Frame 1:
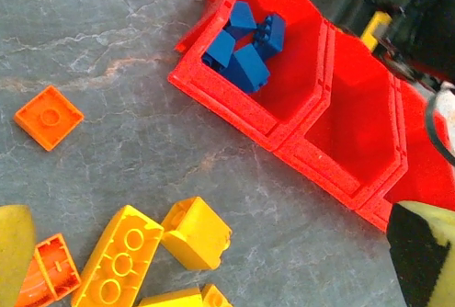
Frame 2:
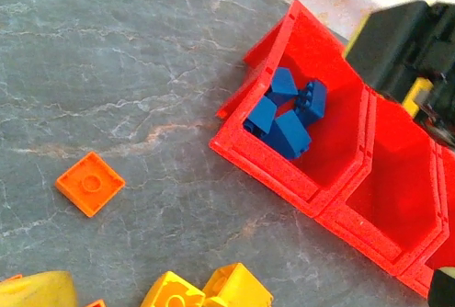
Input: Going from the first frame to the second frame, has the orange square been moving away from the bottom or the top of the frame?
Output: the top
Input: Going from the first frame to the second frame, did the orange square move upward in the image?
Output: no
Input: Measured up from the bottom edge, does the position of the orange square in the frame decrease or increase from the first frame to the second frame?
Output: decrease
